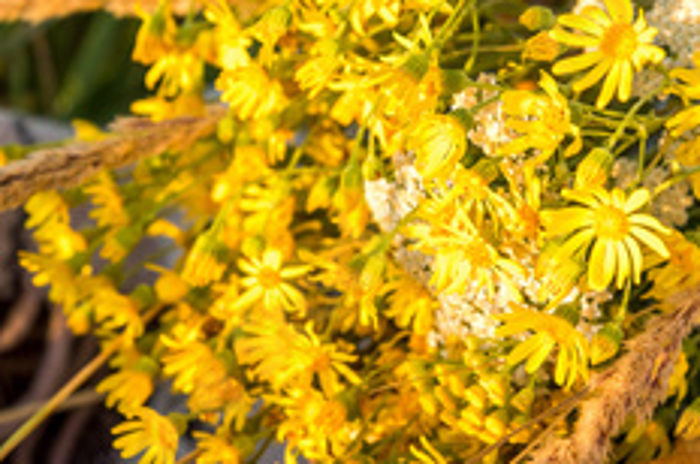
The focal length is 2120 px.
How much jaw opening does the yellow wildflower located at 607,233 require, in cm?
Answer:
About 2.9 centimeters.
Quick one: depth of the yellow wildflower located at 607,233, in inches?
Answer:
About 19.4 inches.
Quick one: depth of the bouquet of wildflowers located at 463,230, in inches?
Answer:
About 20.2 inches.
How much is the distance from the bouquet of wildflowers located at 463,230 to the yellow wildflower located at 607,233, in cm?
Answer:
About 4.1 centimeters.
